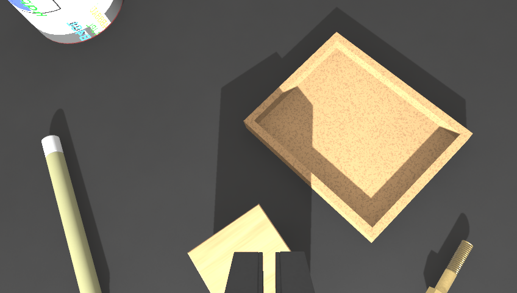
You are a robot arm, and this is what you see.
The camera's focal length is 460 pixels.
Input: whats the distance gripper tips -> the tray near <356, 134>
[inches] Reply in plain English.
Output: It measures 6.5 inches.
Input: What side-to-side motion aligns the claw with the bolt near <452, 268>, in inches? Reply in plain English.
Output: It's 3.7 inches to the right.
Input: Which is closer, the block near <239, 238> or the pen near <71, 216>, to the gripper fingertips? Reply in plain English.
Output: I'd say the block.
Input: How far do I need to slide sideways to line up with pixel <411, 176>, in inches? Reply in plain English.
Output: Roughly 3.1 inches to the right for pixel <411, 176>.
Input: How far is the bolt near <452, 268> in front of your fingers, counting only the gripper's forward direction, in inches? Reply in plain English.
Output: 3.5 inches forward.
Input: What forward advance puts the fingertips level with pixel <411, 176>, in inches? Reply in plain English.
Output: About 5.1 inches.
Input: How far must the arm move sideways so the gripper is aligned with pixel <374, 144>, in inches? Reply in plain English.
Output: Around 2.4 inches to the right.
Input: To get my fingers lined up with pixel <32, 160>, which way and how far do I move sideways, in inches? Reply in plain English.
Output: 5.8 inches to the left, more or less.
